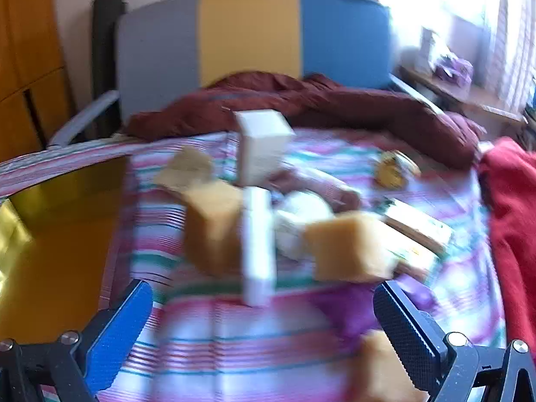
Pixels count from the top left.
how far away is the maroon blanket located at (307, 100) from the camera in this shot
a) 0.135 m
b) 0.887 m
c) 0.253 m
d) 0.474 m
d
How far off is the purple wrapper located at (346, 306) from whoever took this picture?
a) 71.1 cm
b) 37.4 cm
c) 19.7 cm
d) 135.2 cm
c
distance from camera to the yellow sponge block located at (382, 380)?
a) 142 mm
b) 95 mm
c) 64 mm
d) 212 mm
a
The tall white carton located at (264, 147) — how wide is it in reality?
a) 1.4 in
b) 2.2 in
b
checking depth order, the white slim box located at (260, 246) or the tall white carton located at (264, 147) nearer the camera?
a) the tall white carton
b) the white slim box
b
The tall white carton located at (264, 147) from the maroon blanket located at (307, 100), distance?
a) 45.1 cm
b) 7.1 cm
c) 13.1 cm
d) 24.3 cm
d
